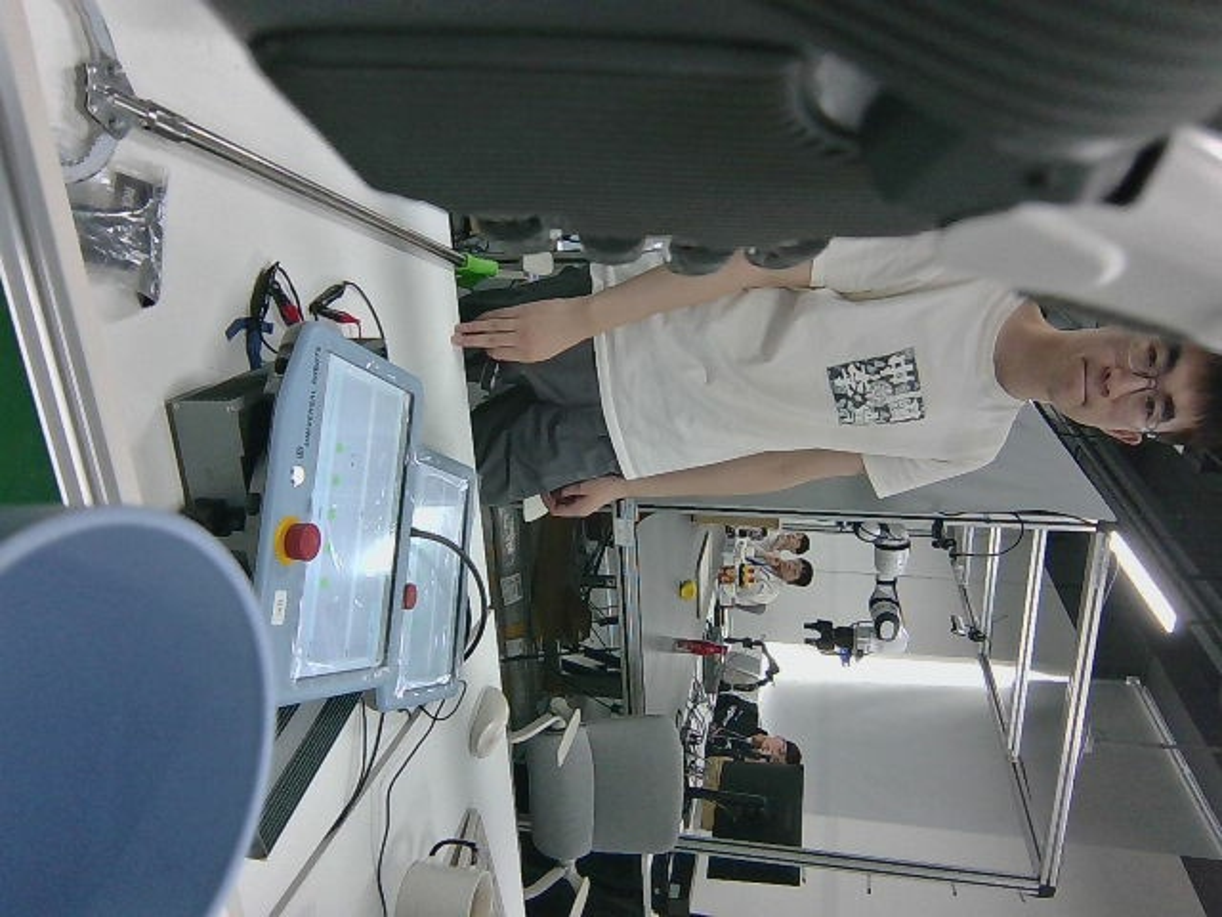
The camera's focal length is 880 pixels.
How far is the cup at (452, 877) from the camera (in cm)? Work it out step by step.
Physical size ≈ 9.8 cm
Endpoints: (405, 877), (491, 877)
Size in pixels = 491 - 405 = 86 px
Distance from the camera = focal length × physical size / size in pixels = 880 × 9.8 / 86 = 100.3 cm
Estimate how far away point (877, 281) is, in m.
1.131
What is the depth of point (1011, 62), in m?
0.068
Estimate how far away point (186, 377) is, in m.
0.698
